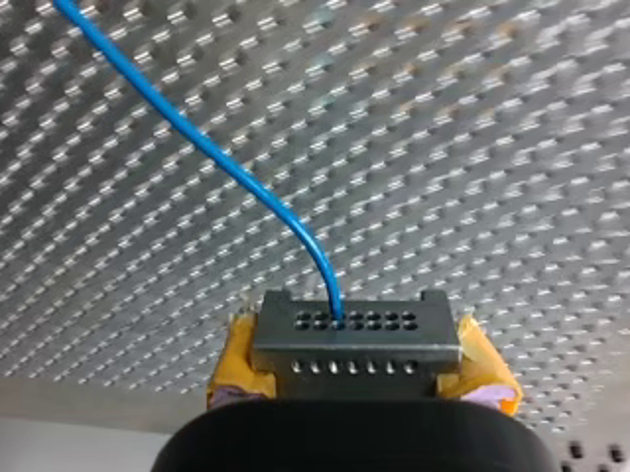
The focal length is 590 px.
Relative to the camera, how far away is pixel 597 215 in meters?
0.304

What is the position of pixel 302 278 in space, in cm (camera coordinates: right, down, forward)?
(-0.8, 2.6, 36.7)

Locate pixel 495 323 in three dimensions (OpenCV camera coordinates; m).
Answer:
(0.113, 0.055, 0.366)

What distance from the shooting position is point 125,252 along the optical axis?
37.3 centimetres

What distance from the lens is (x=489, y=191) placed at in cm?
30.5

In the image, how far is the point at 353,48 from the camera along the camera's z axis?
267 millimetres

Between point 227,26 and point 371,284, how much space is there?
0.553 ft

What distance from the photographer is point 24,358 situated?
464 millimetres

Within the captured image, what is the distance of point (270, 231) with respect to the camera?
0.344m

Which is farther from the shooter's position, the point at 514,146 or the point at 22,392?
the point at 22,392

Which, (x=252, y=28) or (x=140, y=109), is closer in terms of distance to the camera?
(x=252, y=28)

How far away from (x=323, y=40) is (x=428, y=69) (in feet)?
0.160

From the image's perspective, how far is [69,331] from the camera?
43.2cm

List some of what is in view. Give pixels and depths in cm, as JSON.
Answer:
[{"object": "connector", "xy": [357, 339], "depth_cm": 12.6}]

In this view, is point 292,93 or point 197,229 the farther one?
point 197,229

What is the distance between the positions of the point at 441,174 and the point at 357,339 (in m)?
0.192

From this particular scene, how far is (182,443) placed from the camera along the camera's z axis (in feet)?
0.285

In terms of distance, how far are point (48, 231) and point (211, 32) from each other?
17.4cm
